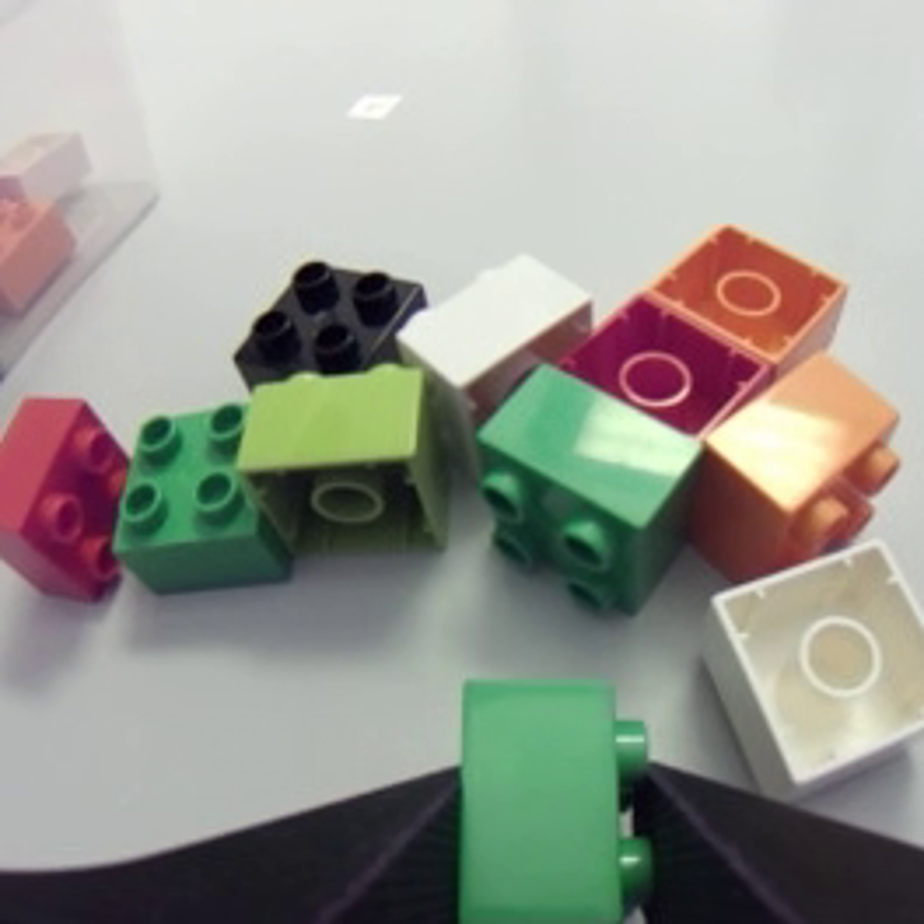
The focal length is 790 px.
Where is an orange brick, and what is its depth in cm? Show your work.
Pixel: (799, 463)
Opposite edges: (744, 411), (842, 542)
Apparent size = sqrt((842 - 744)**2 + (542 - 411)**2) = 164 px
Physical size ~ 2.7 cm
Distance = focal length * physical size / apparent size = 790 * 2.7 / 164 = 13.0 cm
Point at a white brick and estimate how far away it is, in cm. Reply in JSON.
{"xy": [831, 673], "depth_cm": 11.5}
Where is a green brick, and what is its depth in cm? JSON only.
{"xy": [540, 771], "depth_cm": 9.7}
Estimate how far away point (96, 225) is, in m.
0.197
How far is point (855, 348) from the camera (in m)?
0.172
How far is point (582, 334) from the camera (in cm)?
14.4
